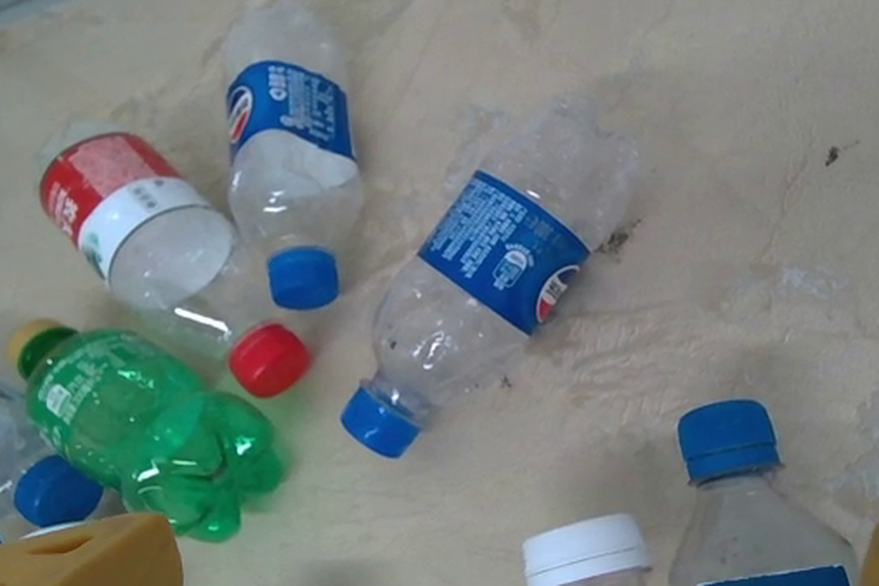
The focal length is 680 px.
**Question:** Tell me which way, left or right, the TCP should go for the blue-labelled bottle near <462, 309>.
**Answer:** left

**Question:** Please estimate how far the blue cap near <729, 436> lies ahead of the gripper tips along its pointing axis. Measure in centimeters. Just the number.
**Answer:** 10.6

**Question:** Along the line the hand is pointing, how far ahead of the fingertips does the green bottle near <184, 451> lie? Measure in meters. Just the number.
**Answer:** 0.145

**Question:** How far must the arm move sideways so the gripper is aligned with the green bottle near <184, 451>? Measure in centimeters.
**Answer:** left: 13.4

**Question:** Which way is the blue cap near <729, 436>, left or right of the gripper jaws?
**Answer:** right

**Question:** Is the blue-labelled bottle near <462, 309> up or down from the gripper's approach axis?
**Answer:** down

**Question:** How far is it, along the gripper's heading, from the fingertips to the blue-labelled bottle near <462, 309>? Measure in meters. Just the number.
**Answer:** 0.154

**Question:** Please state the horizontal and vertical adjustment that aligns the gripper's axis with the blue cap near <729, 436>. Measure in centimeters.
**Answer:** right: 6.6 / down: 6.3

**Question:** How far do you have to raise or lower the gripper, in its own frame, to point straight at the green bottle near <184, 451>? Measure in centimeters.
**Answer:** down: 10.3

